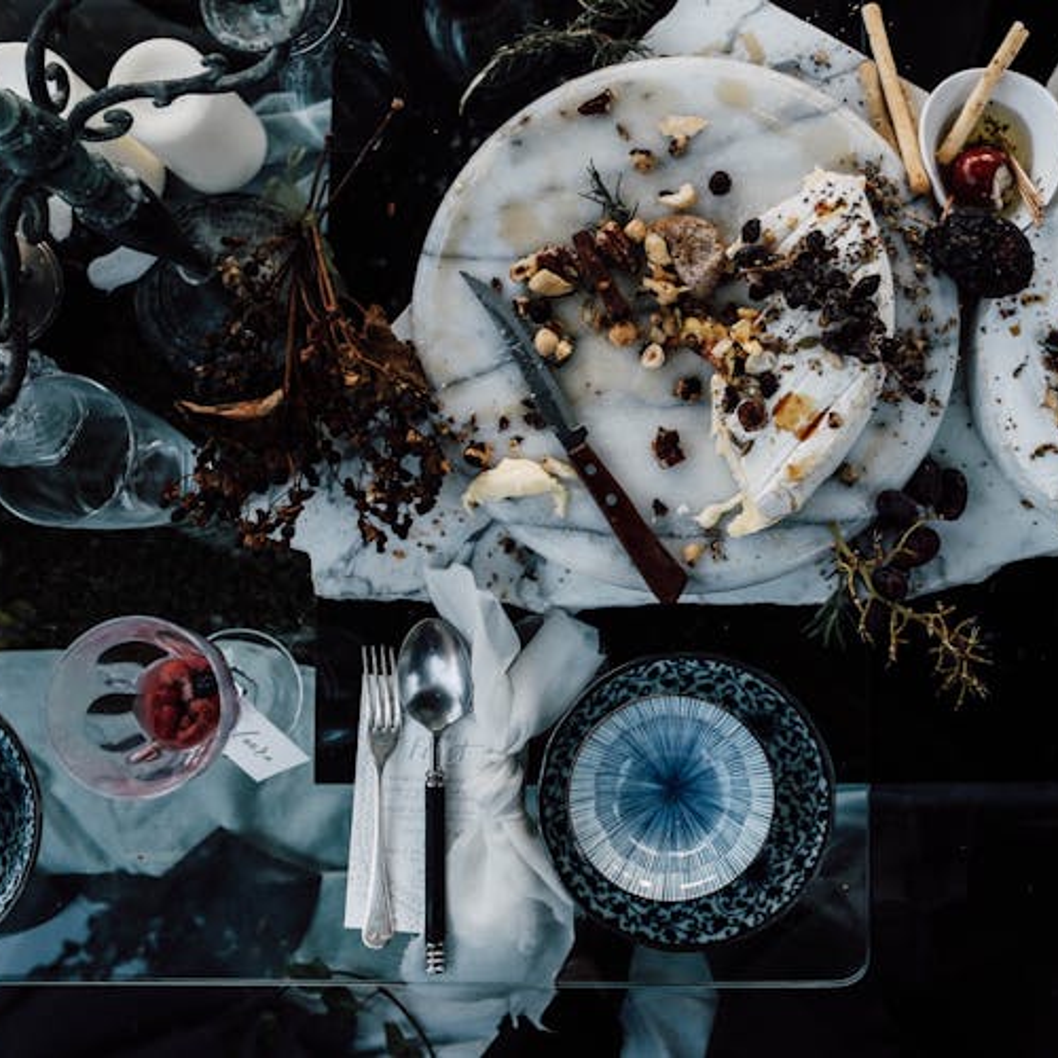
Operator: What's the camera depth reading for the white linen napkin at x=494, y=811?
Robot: 102.9 centimetres
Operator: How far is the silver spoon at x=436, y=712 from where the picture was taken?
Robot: 103.8 centimetres
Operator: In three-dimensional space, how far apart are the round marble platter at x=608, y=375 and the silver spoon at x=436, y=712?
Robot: 22.5 centimetres
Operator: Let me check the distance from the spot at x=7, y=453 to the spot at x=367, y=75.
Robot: 31.4 centimetres
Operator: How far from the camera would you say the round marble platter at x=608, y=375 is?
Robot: 102.5 centimetres
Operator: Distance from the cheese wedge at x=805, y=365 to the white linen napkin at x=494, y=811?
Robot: 32.0 centimetres
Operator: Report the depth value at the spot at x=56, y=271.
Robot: 104.5 centimetres
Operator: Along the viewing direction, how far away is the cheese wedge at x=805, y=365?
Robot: 98.9 centimetres
